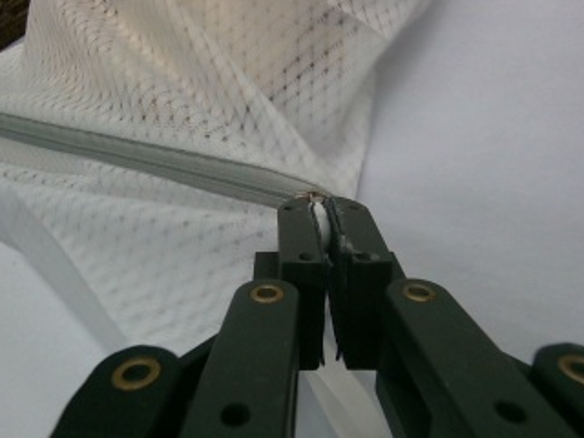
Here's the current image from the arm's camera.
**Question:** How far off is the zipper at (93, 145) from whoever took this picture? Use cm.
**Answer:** Close to 18.1 cm.

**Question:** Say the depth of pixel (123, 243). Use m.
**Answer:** About 0.157 m.

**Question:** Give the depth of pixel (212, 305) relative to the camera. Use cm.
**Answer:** Depth: 13.3 cm.

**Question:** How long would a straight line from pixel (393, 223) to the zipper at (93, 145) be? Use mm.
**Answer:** approx 137 mm

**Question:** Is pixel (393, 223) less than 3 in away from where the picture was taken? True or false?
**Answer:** false

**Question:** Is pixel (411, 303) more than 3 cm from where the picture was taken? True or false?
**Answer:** true

